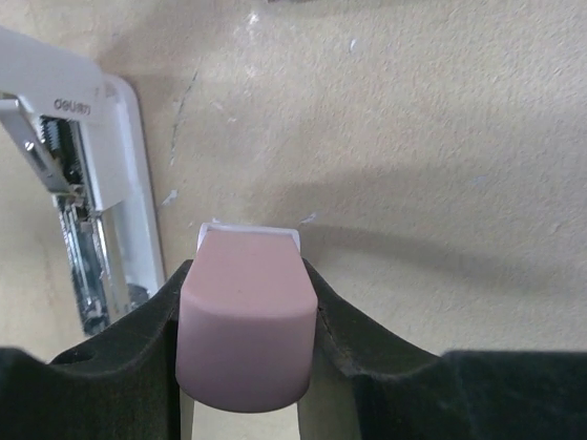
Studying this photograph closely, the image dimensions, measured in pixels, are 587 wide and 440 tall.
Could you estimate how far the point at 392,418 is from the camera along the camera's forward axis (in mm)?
47

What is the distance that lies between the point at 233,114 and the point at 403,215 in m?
0.067

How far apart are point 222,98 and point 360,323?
96 millimetres

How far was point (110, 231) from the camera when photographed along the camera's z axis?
0.161 metres

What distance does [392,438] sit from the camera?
4.8 centimetres

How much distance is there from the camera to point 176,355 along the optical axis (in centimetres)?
7.8

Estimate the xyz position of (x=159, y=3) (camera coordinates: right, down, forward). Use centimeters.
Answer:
(-4.5, -7.2, 14.8)

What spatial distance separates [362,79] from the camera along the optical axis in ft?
0.463

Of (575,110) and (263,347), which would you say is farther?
(575,110)

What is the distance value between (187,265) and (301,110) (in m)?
0.062

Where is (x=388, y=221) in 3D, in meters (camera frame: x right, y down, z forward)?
(0.031, 0.000, 0.157)

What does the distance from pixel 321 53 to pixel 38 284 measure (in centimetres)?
17.6

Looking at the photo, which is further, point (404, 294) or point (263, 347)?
point (404, 294)

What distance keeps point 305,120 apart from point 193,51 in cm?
4.4

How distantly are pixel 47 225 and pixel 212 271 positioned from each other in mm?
150

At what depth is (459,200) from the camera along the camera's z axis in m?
0.148

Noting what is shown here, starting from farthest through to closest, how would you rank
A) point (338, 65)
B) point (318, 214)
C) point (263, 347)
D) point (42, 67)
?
point (318, 214) → point (338, 65) → point (42, 67) → point (263, 347)

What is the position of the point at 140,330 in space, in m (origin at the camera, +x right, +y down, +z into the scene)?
(-0.029, 0.021, 0.085)

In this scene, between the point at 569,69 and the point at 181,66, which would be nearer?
the point at 569,69

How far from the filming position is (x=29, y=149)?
13.3 cm

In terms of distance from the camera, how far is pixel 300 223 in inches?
6.50

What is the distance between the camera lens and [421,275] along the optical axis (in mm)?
161

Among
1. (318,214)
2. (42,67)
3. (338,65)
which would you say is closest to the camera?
(42,67)
